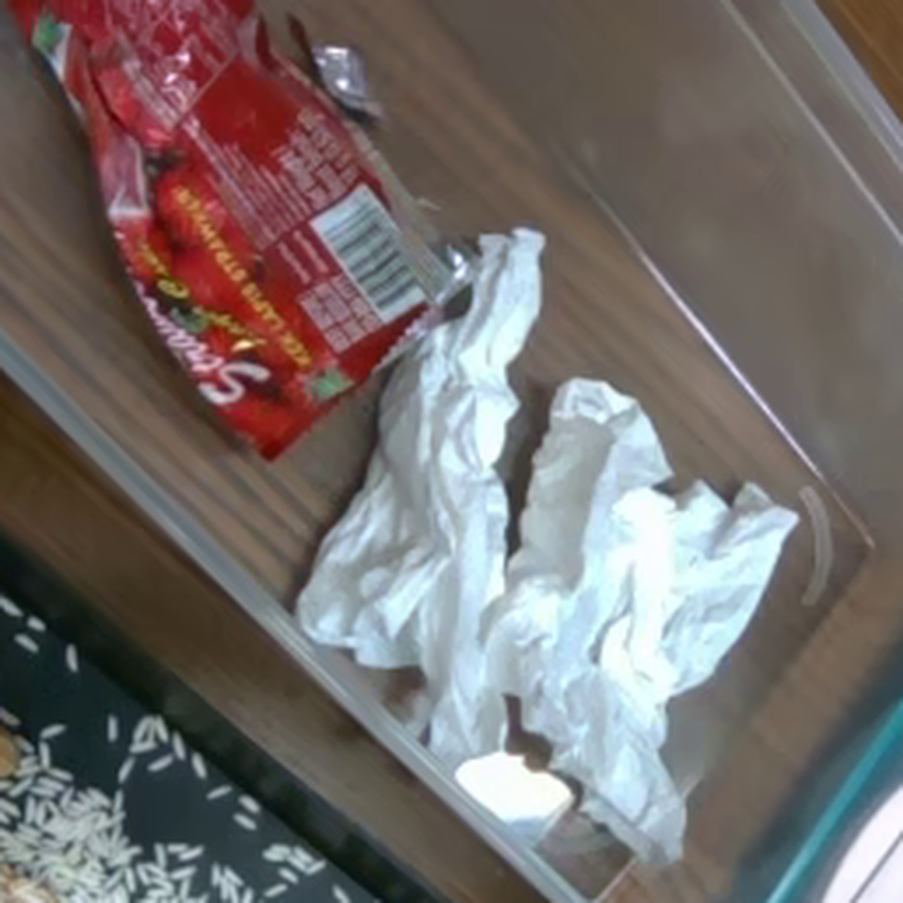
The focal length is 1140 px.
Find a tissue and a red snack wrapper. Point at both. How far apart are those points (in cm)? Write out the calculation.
Tissue: pixel (407, 579), depth ≈ 29.7 cm
Red snack wrapper: pixel (281, 281), depth ≈ 27.9 cm
Gap in the image plane ≈ 7.8 cm
Depth gap = 29.7 − 27.9 = 1.8 cm
Total distance = √(gap in the image plane² + depth gap²) = √(7.8² + 1.8²) = 8.0 cm
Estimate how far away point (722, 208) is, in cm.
31.5
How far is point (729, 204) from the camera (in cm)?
31.3
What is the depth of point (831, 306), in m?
0.317
